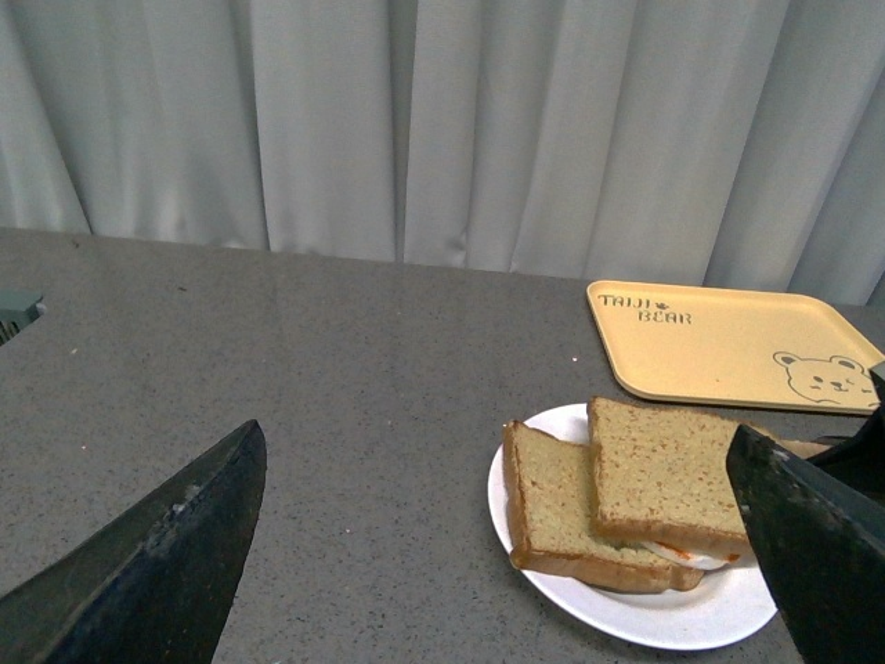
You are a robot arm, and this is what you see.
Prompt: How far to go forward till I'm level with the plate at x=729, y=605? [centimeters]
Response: Something like 13.0 centimeters.

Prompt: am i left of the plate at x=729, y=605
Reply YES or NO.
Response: YES.

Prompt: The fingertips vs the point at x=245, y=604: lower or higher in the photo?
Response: In the photo, the fingertips appear higher than the point at x=245, y=604.

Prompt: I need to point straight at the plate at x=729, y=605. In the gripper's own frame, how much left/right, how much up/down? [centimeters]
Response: Move the gripper 16.6 centimeters to the right and 24.1 centimeters down.

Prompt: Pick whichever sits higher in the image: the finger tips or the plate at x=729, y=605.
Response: The finger tips are higher in the image.

